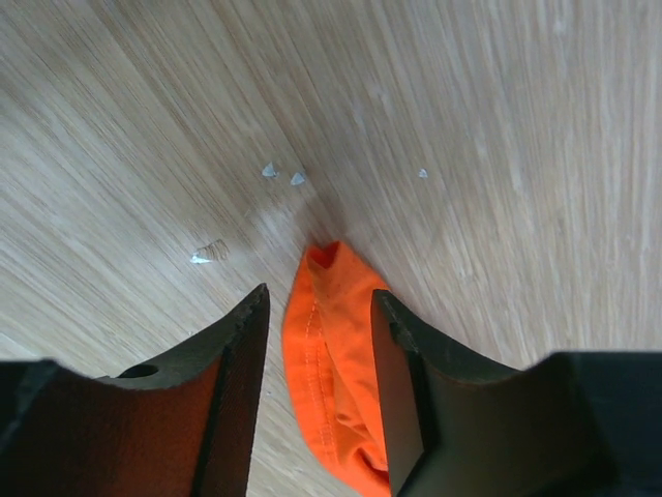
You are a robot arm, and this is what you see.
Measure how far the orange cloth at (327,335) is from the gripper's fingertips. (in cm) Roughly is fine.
3 cm.

